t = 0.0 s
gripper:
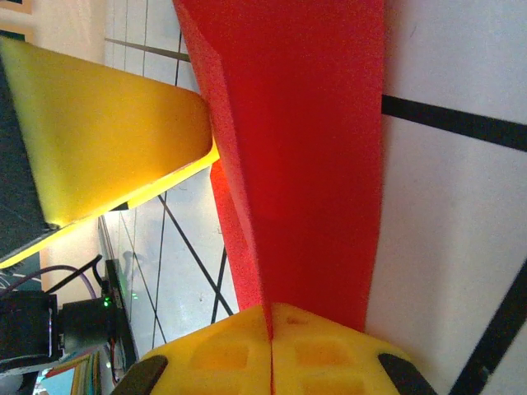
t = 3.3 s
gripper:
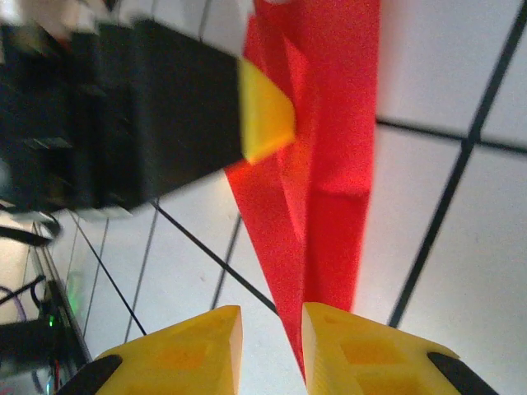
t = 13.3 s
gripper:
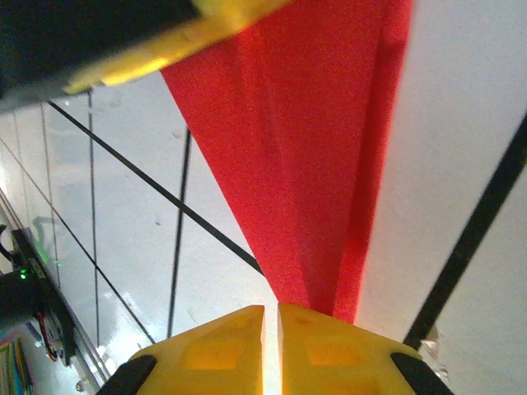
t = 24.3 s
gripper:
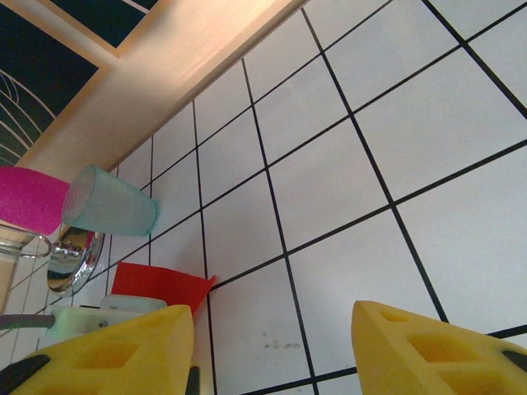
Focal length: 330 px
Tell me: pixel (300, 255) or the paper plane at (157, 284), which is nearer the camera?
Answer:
Pixel (300, 255).
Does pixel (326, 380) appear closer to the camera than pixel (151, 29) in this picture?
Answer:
Yes.
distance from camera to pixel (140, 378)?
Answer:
2.4 inches.
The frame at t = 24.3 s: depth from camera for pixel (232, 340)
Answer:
11.5 inches.
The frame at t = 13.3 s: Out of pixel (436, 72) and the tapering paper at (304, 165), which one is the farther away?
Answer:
The tapering paper at (304, 165).
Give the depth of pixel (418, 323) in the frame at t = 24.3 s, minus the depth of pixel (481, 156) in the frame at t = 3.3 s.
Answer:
-1.3 inches.
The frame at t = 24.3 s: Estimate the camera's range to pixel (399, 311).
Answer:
3.2 inches.
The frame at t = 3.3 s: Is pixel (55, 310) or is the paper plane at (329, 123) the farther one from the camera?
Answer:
Pixel (55, 310).
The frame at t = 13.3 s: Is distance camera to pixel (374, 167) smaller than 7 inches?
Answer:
Yes.
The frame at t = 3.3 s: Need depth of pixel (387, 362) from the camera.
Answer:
2.5 inches.
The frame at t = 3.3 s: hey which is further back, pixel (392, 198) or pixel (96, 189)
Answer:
Pixel (392, 198).
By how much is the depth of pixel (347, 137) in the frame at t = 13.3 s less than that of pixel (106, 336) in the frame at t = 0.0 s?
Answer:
13.2 inches.
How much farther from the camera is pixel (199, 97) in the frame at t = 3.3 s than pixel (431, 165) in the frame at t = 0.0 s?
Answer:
1.6 inches.
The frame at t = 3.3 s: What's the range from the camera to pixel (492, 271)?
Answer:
4.0 inches.
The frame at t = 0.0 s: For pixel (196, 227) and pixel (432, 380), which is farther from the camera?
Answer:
Pixel (196, 227).
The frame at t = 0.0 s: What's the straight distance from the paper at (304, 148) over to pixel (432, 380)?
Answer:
2.3 inches.
